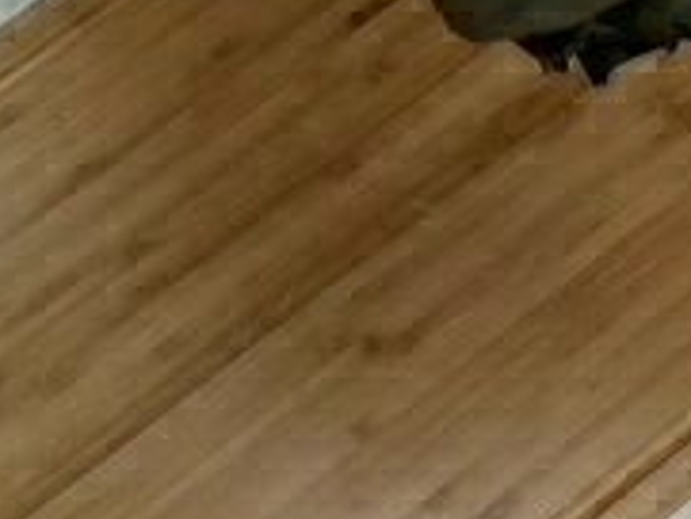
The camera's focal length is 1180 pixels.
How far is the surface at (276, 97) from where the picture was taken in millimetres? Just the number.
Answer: 445
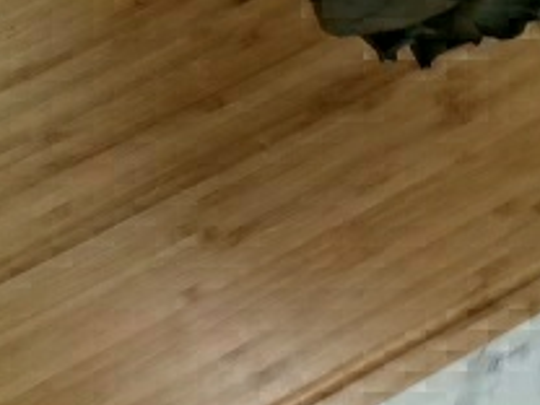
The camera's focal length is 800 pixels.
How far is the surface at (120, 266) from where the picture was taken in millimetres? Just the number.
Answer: 391
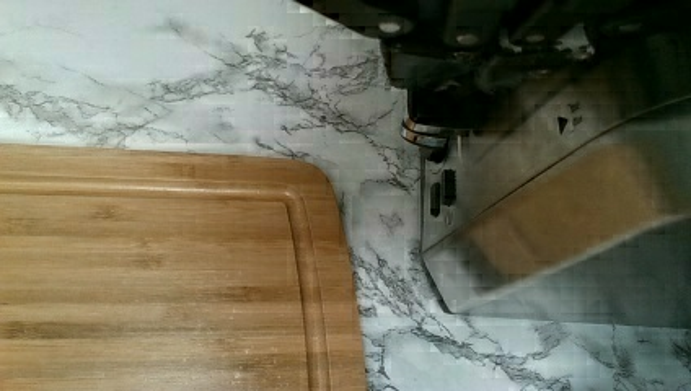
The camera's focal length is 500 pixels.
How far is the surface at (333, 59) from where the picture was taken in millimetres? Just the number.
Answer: 303
